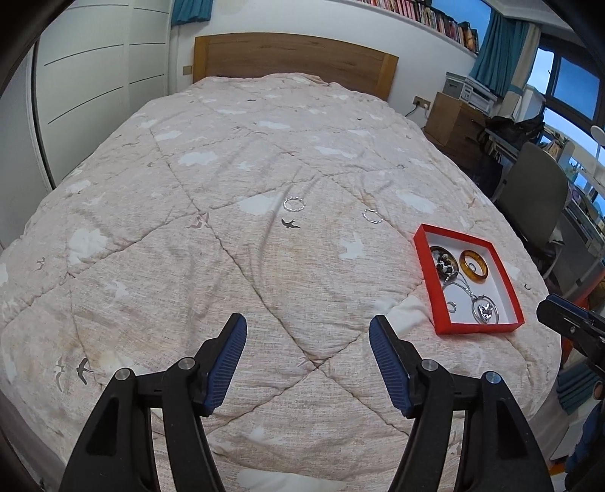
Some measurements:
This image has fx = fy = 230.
From the camera's point of view, is the quilt at (212, 273) more than 20 cm away?
=> yep
What distance separates the surface at (222, 253) from the camera?
=> about 31.4 cm
I want to know how far the surface at (228, 117) is from the camera.
=> about 73.0 cm
